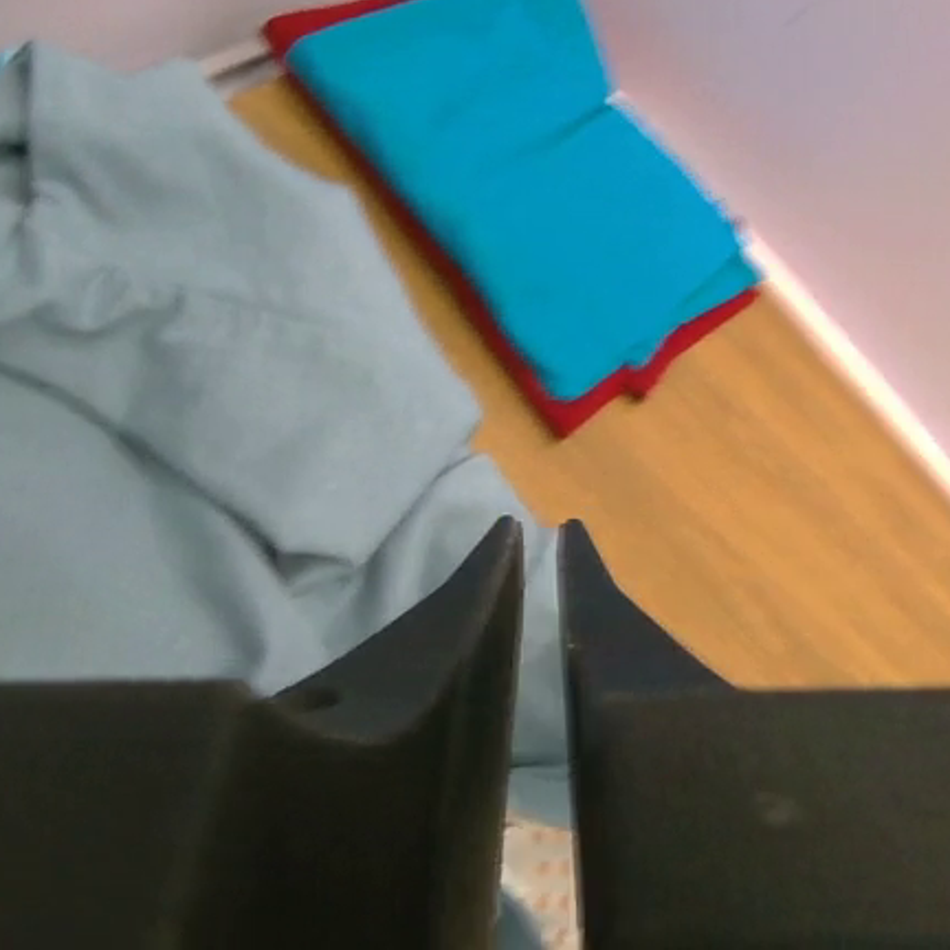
Operator: which way from the folded bright blue t-shirt @ x=524, y=181 is the gripper in the image, left or right?
Robot: right
Operator: Which way does the folded bright blue t-shirt @ x=524, y=181 need to move relative to the camera to reach the large grey-blue t-shirt @ x=106, y=379, farther or closer?
Robot: closer
Operator: Imagine someone sliding the large grey-blue t-shirt @ x=106, y=379 over to the folded bright blue t-shirt @ x=524, y=181. Right or left, in the image?
Robot: right
Operator: Image question: is the folded bright blue t-shirt @ x=524, y=181 up or down from the large grey-blue t-shirt @ x=106, y=379?
Robot: up
